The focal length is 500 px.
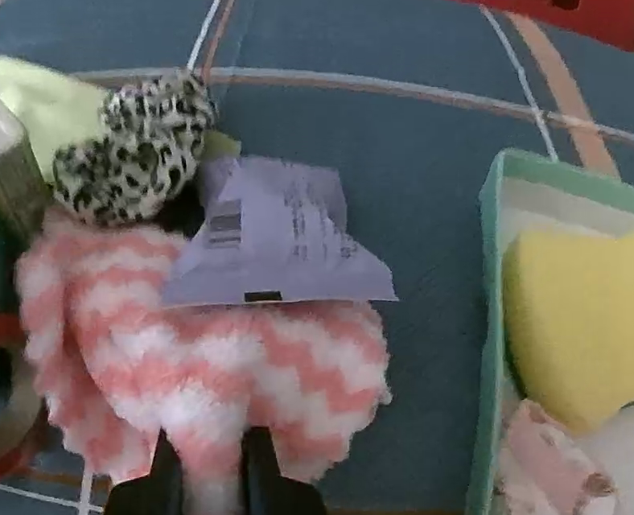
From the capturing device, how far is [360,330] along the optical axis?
13.8 cm

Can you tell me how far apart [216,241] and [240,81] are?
0.148m

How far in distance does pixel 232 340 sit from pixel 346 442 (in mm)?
40

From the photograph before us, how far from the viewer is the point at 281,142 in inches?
8.87

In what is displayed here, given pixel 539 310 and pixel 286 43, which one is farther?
pixel 286 43

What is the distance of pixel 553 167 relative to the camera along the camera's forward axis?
0.628 feet

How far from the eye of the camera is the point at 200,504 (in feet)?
0.323

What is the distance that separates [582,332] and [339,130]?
0.467ft

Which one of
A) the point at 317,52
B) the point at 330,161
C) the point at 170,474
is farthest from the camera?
the point at 317,52

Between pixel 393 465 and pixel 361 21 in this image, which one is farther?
pixel 361 21

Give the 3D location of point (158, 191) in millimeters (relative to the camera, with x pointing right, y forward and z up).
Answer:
(-54, 162, 23)

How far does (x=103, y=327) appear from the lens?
0.131 metres

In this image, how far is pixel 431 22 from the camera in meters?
0.314

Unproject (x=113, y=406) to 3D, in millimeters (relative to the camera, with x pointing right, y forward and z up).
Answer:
(-55, 123, -41)

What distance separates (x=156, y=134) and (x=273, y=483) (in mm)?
126

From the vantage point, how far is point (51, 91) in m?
0.225

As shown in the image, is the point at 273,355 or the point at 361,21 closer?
the point at 273,355

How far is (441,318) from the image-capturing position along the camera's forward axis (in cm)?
18.3

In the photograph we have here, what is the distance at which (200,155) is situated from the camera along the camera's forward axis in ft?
0.599

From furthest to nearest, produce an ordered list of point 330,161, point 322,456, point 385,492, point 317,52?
point 317,52
point 330,161
point 385,492
point 322,456

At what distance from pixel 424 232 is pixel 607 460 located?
119 millimetres

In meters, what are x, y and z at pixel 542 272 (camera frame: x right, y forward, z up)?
(0.080, 0.161, -0.003)

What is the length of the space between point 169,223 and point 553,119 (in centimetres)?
22.9
